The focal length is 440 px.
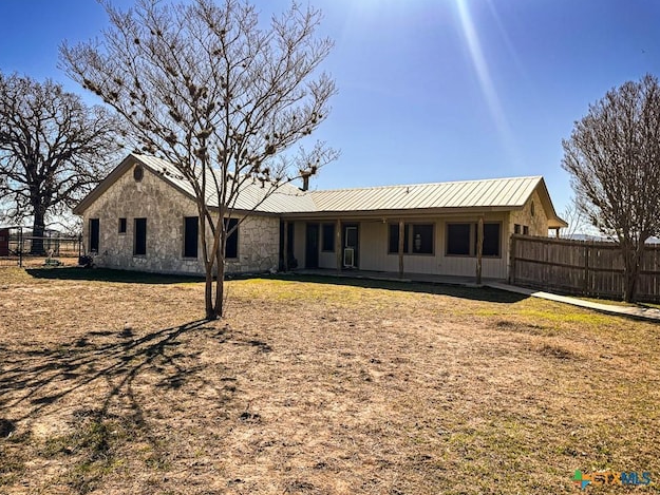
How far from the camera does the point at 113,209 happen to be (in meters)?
18.6

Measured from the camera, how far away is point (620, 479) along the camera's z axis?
9.38 ft

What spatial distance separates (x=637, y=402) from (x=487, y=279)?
11485mm

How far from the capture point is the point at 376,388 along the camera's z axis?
454 cm

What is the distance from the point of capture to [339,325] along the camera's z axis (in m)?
7.74

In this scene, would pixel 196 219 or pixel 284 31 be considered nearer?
pixel 284 31

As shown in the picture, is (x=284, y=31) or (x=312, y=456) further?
(x=284, y=31)

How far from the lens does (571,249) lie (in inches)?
502

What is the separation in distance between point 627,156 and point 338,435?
11475mm

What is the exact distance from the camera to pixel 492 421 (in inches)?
147

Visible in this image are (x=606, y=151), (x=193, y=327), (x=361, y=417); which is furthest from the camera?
(x=606, y=151)

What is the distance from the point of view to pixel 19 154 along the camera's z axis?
94.0ft

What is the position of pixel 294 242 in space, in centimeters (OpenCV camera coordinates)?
(-160, -23, 1957)

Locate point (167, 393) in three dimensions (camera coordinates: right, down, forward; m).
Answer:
(-1.61, 1.44, 4.32)

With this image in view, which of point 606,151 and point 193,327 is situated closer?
point 193,327

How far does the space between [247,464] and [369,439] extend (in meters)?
0.95

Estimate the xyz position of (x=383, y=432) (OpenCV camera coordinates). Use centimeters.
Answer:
(43, 148, 351)

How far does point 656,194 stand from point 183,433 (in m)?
12.0

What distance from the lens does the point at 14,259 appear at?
23.6m

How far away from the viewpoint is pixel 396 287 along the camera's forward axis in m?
13.3

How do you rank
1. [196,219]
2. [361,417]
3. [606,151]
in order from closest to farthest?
[361,417]
[606,151]
[196,219]

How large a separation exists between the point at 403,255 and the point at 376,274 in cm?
149

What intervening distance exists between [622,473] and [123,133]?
878 centimetres
